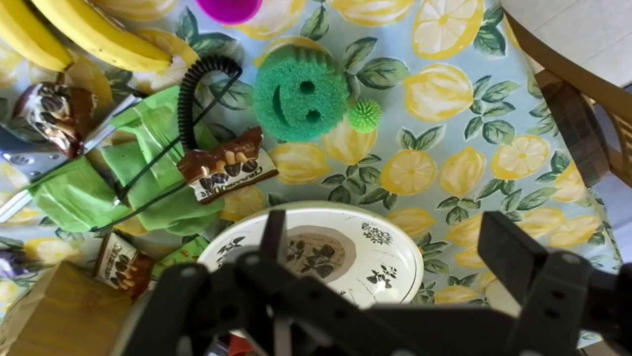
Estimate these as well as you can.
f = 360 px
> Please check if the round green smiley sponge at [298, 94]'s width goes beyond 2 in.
Yes.
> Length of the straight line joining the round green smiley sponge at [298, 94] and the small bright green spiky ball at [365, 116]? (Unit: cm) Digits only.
7.8
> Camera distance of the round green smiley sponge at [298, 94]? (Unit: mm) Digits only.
362
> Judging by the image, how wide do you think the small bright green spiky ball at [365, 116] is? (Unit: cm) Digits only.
3.7
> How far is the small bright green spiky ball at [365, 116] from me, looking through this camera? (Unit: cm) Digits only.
39.3
